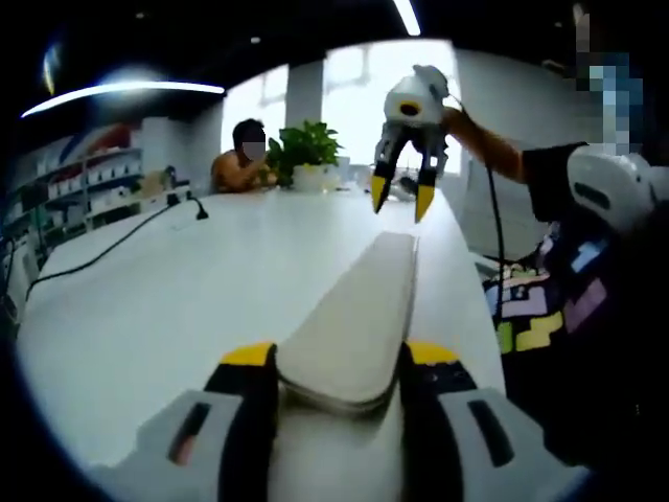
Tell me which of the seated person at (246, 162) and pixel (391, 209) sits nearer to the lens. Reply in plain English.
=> Pixel (391, 209).
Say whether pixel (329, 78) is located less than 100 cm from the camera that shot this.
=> no
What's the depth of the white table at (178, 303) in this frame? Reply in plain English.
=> The depth is 16.0 cm.
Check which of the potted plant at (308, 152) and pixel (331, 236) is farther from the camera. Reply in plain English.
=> Probably the potted plant at (308, 152).
